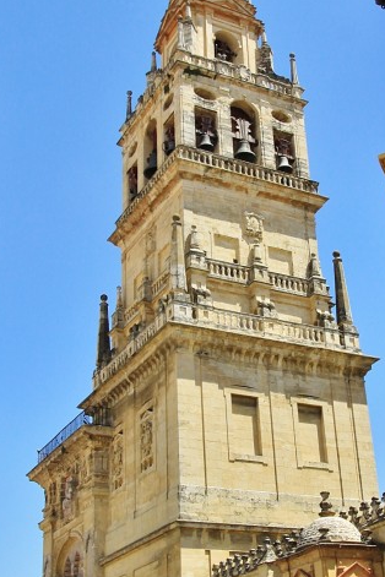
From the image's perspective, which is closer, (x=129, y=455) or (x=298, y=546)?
(x=298, y=546)

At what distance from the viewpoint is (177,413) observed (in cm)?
2480

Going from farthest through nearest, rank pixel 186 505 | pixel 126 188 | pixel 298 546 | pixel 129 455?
pixel 126 188
pixel 129 455
pixel 186 505
pixel 298 546

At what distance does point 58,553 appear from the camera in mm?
31756

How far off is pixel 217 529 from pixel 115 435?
21.9ft

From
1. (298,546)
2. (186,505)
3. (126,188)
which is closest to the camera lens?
(298,546)

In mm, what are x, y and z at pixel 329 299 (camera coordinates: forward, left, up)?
(29339, -4623, -375)

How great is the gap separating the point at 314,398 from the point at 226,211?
7.14 meters

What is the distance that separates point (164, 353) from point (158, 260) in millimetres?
4760

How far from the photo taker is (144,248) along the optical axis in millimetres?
31647

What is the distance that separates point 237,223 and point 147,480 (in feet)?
30.0

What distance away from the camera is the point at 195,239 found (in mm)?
28308

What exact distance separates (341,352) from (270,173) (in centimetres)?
723

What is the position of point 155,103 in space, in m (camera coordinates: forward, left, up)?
(33.88, 1.41, 7.10)

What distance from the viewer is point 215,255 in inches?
1136

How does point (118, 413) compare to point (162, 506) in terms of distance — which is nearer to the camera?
point (162, 506)

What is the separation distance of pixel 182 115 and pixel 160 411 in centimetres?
1108

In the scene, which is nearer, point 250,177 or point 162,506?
point 162,506

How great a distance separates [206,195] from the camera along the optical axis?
29.8 m

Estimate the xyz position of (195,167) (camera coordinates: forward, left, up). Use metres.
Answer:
(29.70, -0.13, 4.10)

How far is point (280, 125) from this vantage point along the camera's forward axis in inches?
1322

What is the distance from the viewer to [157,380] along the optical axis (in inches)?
1048

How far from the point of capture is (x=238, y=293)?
2835 cm
